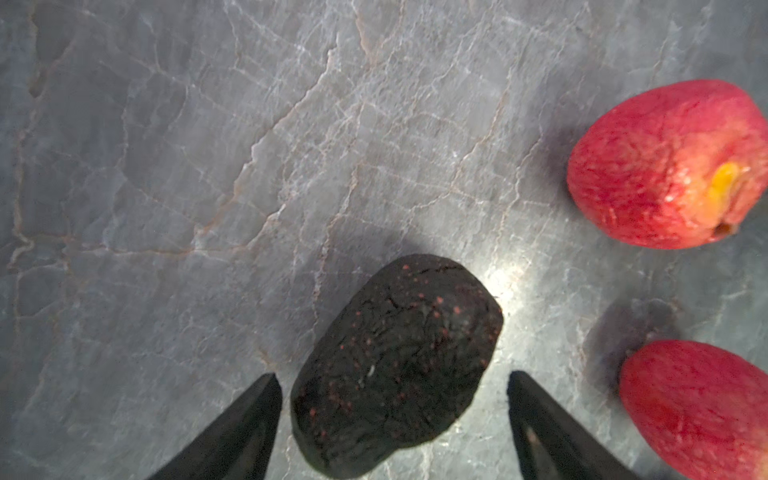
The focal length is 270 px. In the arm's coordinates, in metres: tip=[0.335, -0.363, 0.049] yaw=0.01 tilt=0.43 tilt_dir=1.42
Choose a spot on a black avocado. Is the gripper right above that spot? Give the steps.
Black avocado: at (390, 374)
Where the gripper would land: (385, 392)
Gap right in the picture ≈ 0.000 m
Gap up in the picture ≈ 0.013 m
Picture right, in the arm's axes = (cos(yaw), sin(yaw)) = (cos(0.01), sin(0.01)) = (1.000, 0.010)
Picture up, in the arm's axes = (-sin(yaw), cos(yaw)) = (-0.010, 1.000)
Move = gap right × picture right + gap up × picture up = 0.000 × (1.000, 0.010) + 0.013 × (-0.010, 1.000) = (0.000, 0.013) m
Target = tip + move = (0.335, -0.363) + (0.000, 0.013) = (0.335, -0.350) m
Distance to move = √(0.000² + 0.013²) = 0.013 m
Lined up (within 0.02 m)? 0.013 < 0.02, so yes
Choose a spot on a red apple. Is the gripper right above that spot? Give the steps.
Red apple: at (668, 165)
Where the gripper would land: (385, 392)
Gap right in the picture ≈ 0.086 m
Gap up in the picture ≈ 0.071 m
Picture right, in the arm's axes = (cos(yaw), sin(yaw)) = (cos(0.01), sin(0.01)) = (1.000, 0.010)
Picture up, in the arm's axes = (-sin(yaw), cos(yaw)) = (-0.010, 1.000)
Move = gap right × picture right + gap up × picture up = 0.086 × (1.000, 0.010) + 0.071 × (-0.010, 1.000) = (0.085, 0.072) m
Target = tip + move = (0.335, -0.363) + (0.085, 0.072) = (0.420, -0.291) m
Distance to move = √(0.085² + 0.072²) = 0.111 m
Lined up (within 0.02 m)? 0.111 ≥ 0.02, so no
